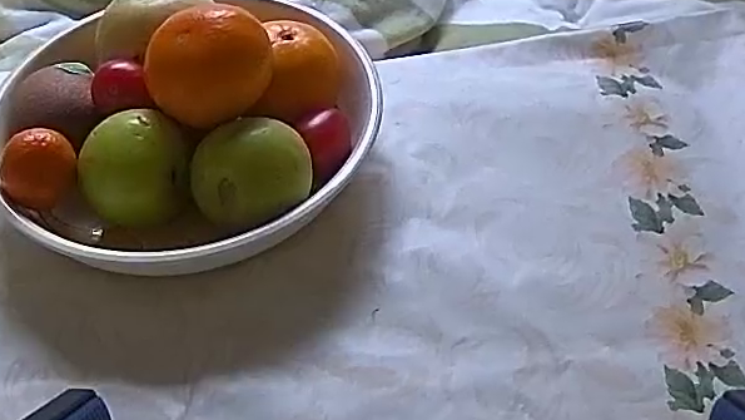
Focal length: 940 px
Q1. What width must the gripper clear to close on the large orange near (212, 54)?
A1. Roughly 5.8 cm

Q2. Calculate the distance from the large orange near (212, 54) to the white bowl near (73, 230).
A2. Roughly 10.4 cm

Q3. What's the depth to the red fruit near (122, 77)?
A3. Roughly 42.1 cm

Q4. Compute the depth of the white bowl near (73, 230) in camera coordinates.
A4. Roughly 41.0 cm

